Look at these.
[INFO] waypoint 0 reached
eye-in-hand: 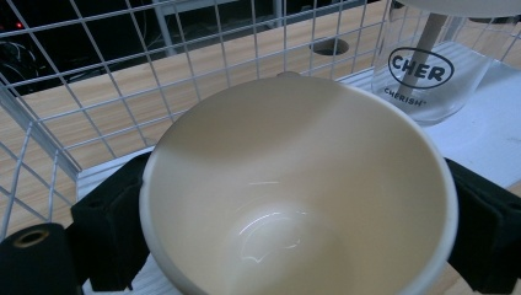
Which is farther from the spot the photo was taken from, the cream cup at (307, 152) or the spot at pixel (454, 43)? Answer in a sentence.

In this photo, of the cream cup at (307, 152) and the spot at pixel (454, 43), the more distant one is the spot at pixel (454, 43).

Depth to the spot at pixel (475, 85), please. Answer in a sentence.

Measured from the camera, the spot at pixel (475, 85) is 0.185 m away.

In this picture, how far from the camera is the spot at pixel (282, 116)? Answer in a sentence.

From the viewpoint of this photo, the spot at pixel (282, 116) is 0.101 m away.

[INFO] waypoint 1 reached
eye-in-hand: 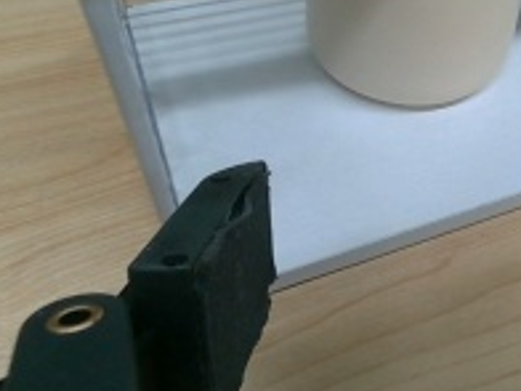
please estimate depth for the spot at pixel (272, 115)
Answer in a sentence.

The spot at pixel (272, 115) has a depth from the camera of 0.221 m.

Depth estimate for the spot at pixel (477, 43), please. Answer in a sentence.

From the lens, the spot at pixel (477, 43) is about 0.199 m away.

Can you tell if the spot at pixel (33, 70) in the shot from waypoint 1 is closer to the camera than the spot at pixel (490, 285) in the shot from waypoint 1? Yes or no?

no

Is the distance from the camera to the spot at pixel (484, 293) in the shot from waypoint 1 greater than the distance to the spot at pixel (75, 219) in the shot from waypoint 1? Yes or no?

no

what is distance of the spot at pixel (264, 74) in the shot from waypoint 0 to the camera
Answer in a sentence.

The spot at pixel (264, 74) in the shot from waypoint 0 has a depth from the camera of 0.292 m.

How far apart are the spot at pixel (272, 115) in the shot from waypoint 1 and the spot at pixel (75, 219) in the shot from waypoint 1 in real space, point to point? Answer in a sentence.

Measured in 3D, the distance from the spot at pixel (272, 115) in the shot from waypoint 1 to the spot at pixel (75, 219) in the shot from waypoint 1 is 0.077 m.

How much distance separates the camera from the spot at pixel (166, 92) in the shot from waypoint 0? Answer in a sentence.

From where the picture was taken, the spot at pixel (166, 92) in the shot from waypoint 0 is about 0.279 m away.

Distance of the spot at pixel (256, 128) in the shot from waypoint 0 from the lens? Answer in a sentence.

Measured from the camera, the spot at pixel (256, 128) in the shot from waypoint 0 is 0.101 m away.

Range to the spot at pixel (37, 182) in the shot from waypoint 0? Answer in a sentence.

Relative to the camera, the spot at pixel (37, 182) in the shot from waypoint 0 sits at a depth of 0.210 m.

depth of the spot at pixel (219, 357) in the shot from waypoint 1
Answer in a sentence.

The z-distance from the camera to the spot at pixel (219, 357) in the shot from waypoint 1 is 0.077 m.

